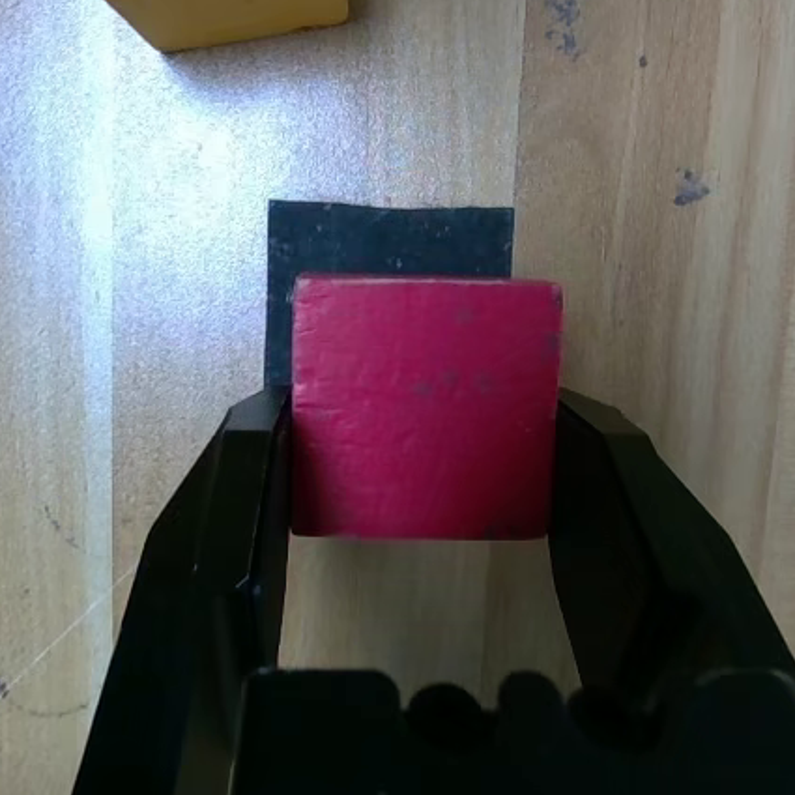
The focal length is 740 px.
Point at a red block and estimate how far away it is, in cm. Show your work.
Location: (425, 376)
Edges: (294, 407), (554, 407)
Apparent span = 554 - 294 = 260 px
Real span: about 3.8 cm
Depth = focal length * real span / apparent span = 740 * 3.8 / 260 = 10.8 cm
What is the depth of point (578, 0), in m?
0.143
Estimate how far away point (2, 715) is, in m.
0.162
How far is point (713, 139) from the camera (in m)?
0.146
